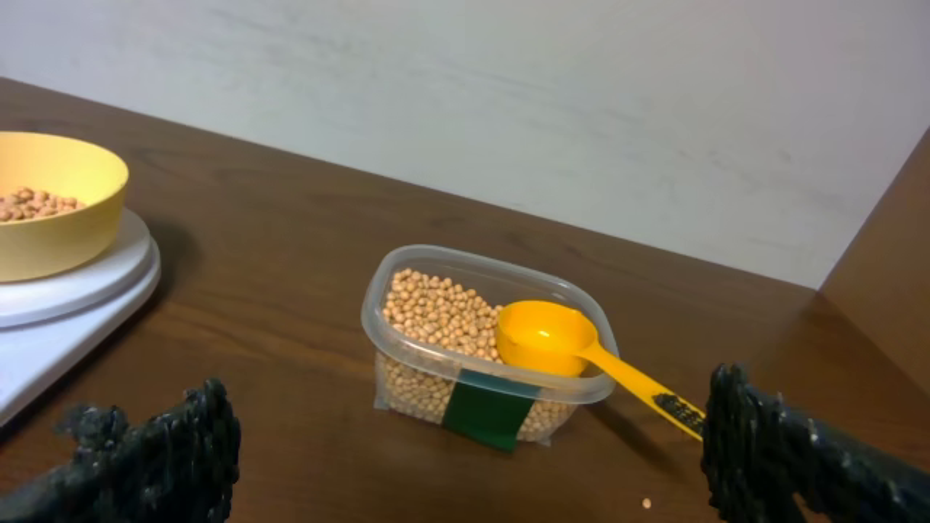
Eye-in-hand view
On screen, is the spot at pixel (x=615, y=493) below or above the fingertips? The spot at pixel (x=615, y=493) appears below the fingertips in the camera image.
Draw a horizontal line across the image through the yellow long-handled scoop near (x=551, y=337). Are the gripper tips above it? No.
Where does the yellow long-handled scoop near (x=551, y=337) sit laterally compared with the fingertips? Maybe 59 millimeters right.
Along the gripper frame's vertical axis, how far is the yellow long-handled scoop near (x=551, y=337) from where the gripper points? It's 107 millimeters down.
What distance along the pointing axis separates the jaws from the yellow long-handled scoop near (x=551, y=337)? About 193 millimeters, forward only.
